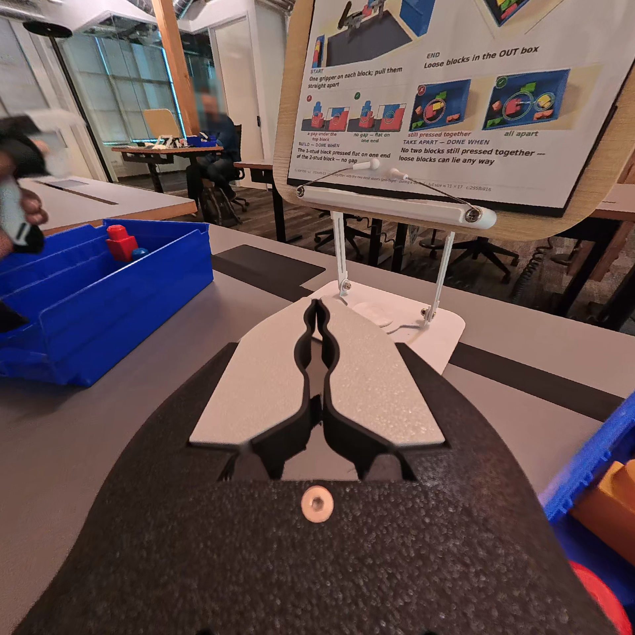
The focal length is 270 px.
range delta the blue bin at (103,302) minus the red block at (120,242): -17 cm.
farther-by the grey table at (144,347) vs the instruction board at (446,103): 11 cm.
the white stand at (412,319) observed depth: 38 cm.
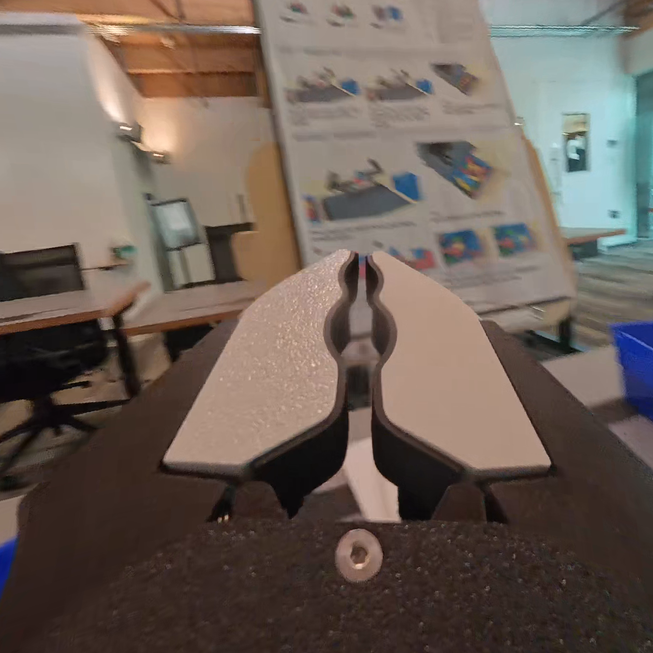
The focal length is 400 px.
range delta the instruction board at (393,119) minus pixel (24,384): -152 cm.
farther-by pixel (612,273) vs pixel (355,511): 362 cm.
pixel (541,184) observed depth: 42 cm.
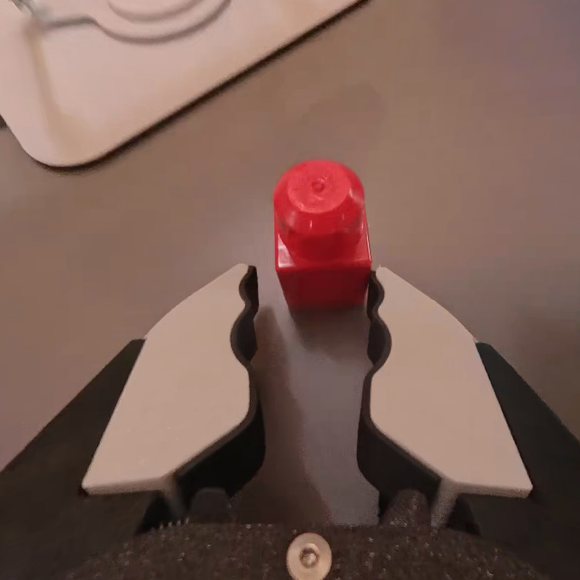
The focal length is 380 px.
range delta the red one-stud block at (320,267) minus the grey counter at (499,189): -5 cm.
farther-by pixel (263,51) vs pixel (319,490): 8 cm.
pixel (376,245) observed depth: 16 cm.
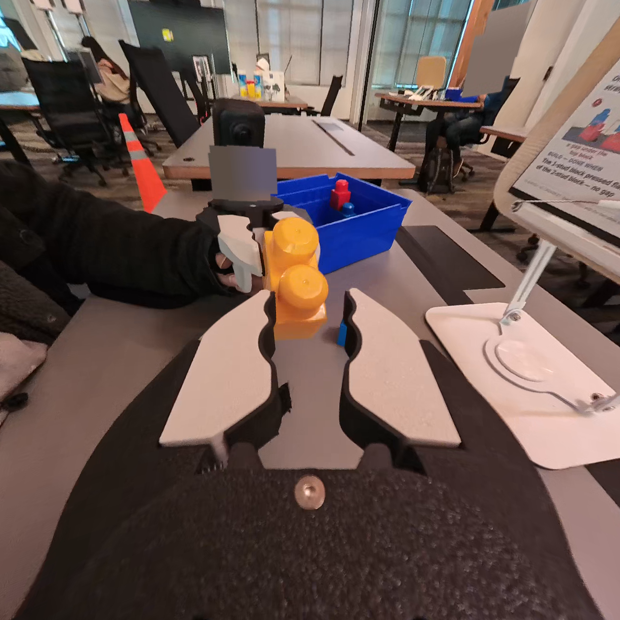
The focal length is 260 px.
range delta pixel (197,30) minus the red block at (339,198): 399 cm.
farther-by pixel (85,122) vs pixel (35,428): 234 cm.
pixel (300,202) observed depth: 58 cm.
